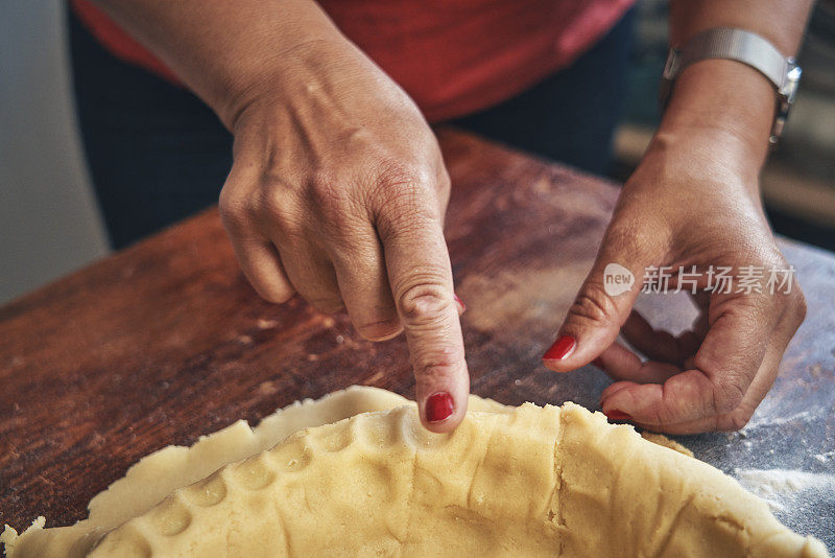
What's the camera's distance to the silver wristwatch @ x=743, y=54?
0.438 metres
